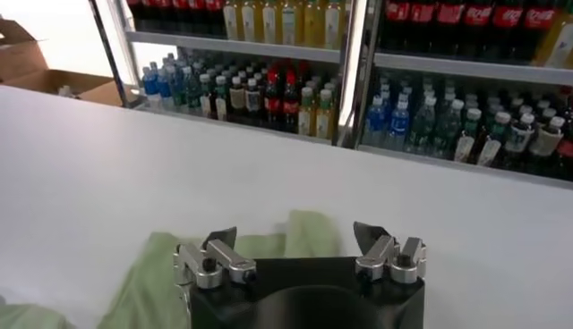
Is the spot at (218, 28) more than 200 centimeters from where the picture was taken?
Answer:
no
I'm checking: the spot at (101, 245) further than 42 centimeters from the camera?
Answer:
no
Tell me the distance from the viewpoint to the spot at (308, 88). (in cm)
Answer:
about 108.7 centimeters
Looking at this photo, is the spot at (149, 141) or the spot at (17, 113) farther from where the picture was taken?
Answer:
the spot at (17, 113)
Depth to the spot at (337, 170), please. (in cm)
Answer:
about 30.4 centimeters
